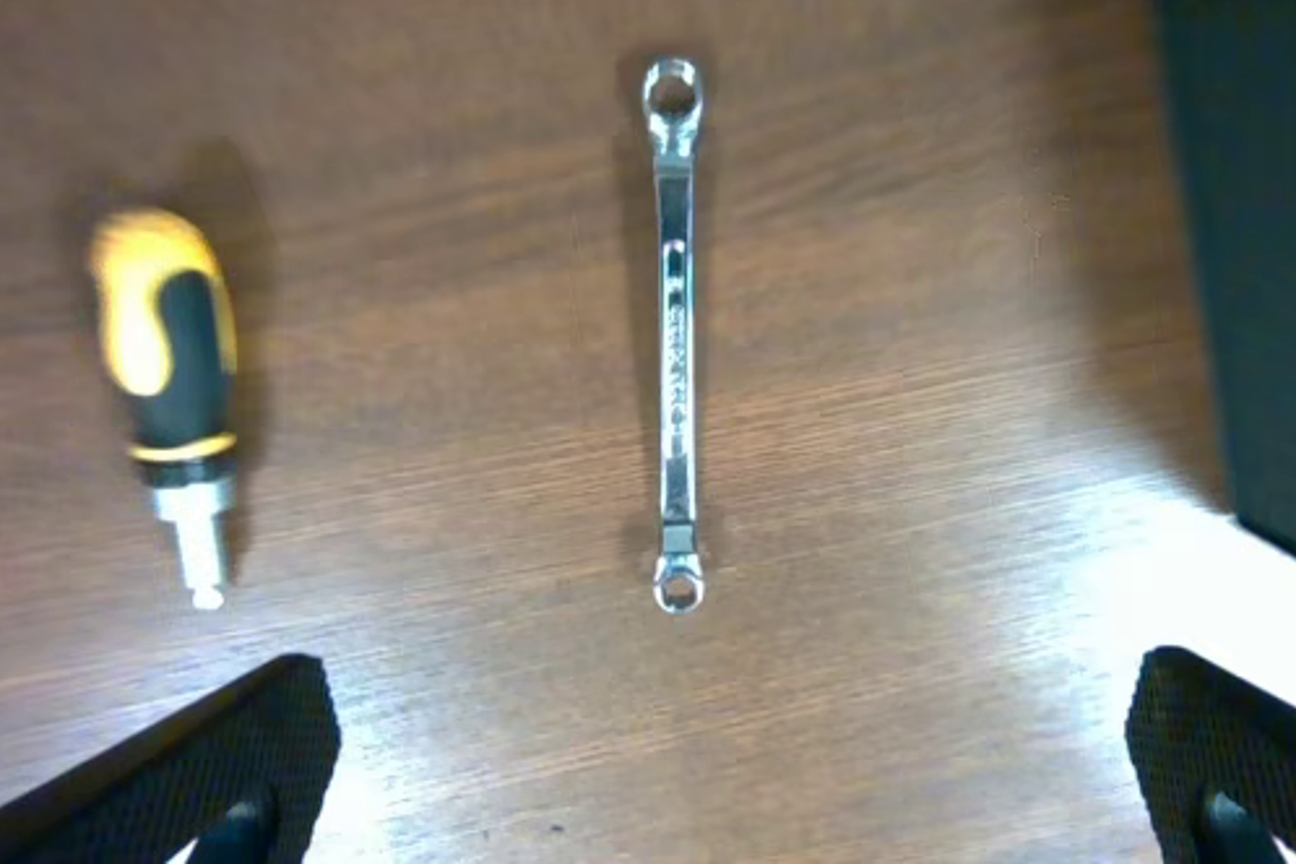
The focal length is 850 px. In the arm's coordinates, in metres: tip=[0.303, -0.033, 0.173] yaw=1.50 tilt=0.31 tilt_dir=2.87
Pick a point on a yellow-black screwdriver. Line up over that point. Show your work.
Yellow-black screwdriver: pixel (167, 313)
Spot straight below the gripper: (702, 417)
Gap right in the picture ~ -0.143 m
Gap up in the picture ~ 0.034 m
Picture right, in the arm's axes = (cos(yaw), sin(yaw)) = (cos(1.50), sin(1.50)) = (0.071, 0.997)
Picture up, in the arm's axes = (-sin(yaw), cos(yaw)) = (-0.997, 0.071)
Move = gap right * picture right + gap up * picture up = -0.143 * (0.071, 0.997) + 0.034 * (-0.997, 0.071) = (-0.044, -0.140) m
New position = tip + move = (0.303, -0.033) + (-0.044, -0.140) = (0.259, -0.173) m
Distance to move = sqrt((-0.044)**2 + (-0.140)**2) = 0.147 m
Lined up before moving (within 0.02 m)? 0.147 >= 0.02, so no
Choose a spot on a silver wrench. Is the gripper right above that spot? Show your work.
Silver wrench: pixel (670, 81)
Spot straight below the gripper: (702, 417)
Gap right in the picture ~ -0.010 m
Gap up in the picture ~ 0.101 m
Picture right, in the arm's axes = (cos(yaw), sin(yaw)) = (cos(1.50), sin(1.50)) = (0.071, 0.997)
Picture up, in the arm's axes = (-sin(yaw), cos(yaw)) = (-0.997, 0.071)
Move = gap right * picture right + gap up * picture up = -0.010 * (0.071, 0.997) + 0.101 * (-0.997, 0.071) = (-0.101, -0.003) m
New position = tip + move = (0.303, -0.033) + (-0.101, -0.003) = (0.202, -0.036) m
Distance to move = sqrt((-0.101)**2 + (-0.003)**2) = 0.101 m
Lined up (within 0.02 m)? 0.101 >= 0.02, so no
